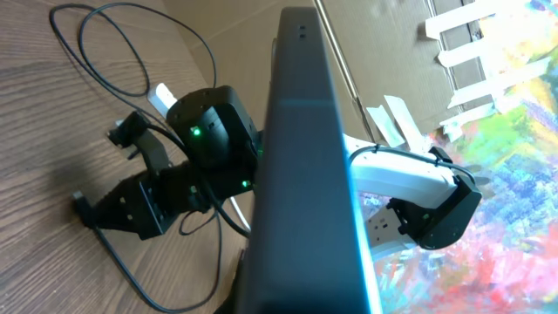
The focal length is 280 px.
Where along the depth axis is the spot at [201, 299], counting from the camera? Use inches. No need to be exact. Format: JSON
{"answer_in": 19}
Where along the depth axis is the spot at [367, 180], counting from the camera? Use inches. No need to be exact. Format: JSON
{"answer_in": 13}
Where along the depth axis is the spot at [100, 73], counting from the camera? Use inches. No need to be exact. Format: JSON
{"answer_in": 19}
